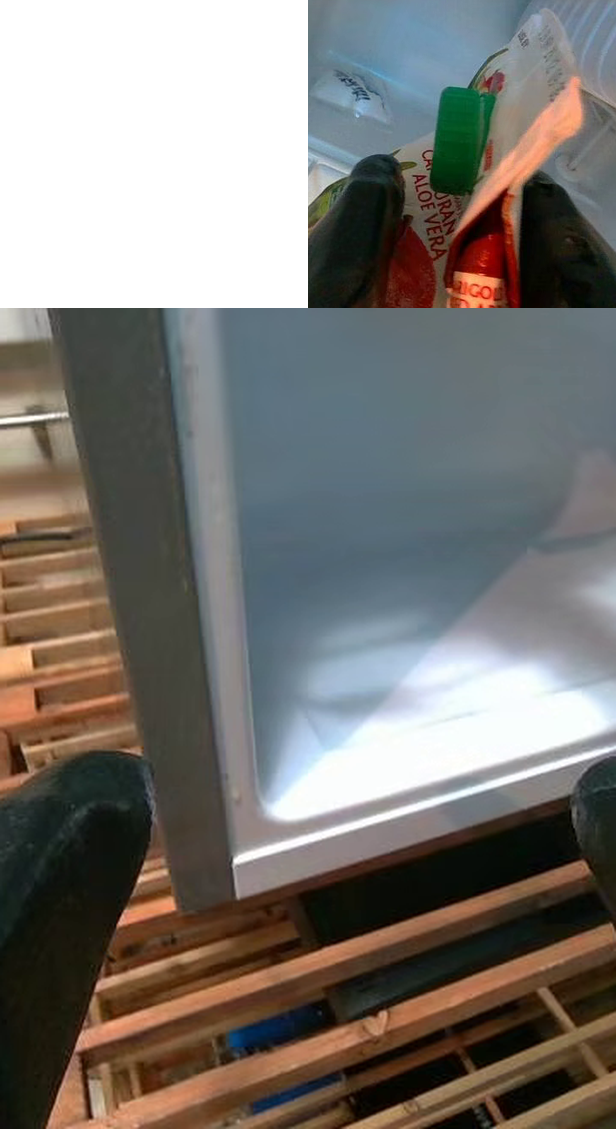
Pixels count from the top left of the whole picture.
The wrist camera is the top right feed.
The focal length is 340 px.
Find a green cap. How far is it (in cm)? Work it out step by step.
Location: (457, 139)
Endpoints: (435, 136), (484, 146)
Size in pixels = √((484 - 435)² + (146 - 136)²) = 50 px
Physical size ≈ 1.3 cm
Depth = focal length · physical size / size in pixels = 340 · 1.3 / 50 = 8.8 cm
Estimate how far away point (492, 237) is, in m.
0.067
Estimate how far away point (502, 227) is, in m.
0.067
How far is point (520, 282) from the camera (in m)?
0.067
